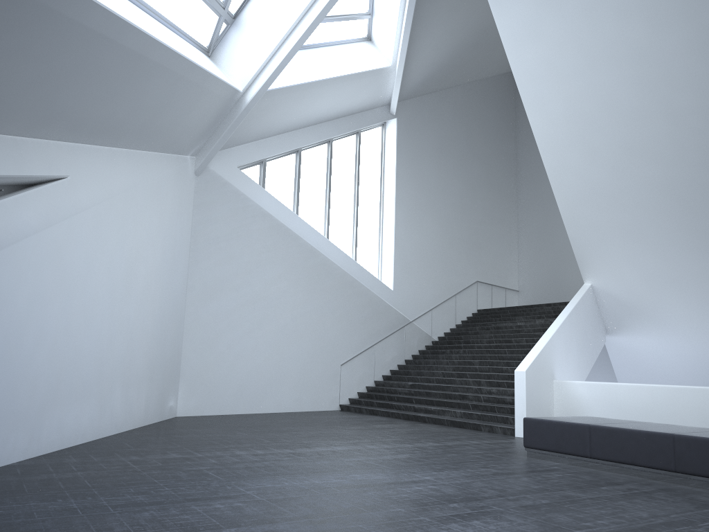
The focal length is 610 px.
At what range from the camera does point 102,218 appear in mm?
9269

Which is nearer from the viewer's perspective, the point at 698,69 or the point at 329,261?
the point at 698,69

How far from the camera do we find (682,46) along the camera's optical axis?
32.8ft

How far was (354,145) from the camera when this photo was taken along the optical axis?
19.9m

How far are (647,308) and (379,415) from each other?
7519 mm

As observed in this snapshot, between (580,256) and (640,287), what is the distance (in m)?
1.66

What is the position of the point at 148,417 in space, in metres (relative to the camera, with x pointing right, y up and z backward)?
(-3.94, -2.89, -11.74)

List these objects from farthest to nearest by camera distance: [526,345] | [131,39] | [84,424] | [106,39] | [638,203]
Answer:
[526,345] > [638,203] > [84,424] > [131,39] > [106,39]

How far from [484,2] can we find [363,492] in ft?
52.8

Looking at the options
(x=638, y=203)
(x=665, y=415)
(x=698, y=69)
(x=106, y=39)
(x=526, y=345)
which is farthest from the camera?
(x=526, y=345)

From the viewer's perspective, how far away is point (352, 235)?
19.4 metres

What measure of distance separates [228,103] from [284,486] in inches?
360

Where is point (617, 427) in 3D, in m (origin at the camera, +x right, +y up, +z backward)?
(3.40, -2.08, -7.92)

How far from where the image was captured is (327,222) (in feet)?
60.7

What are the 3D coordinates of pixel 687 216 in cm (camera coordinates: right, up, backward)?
(686, 102, -1264)

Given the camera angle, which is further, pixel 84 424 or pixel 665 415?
pixel 665 415

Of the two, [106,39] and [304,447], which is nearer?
[106,39]

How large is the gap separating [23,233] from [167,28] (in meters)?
5.02

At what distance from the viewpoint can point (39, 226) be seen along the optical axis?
7.47m

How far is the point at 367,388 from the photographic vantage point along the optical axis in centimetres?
1838

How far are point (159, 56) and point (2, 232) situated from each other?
3404mm

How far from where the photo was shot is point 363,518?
16.4ft

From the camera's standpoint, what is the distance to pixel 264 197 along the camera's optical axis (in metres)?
16.1
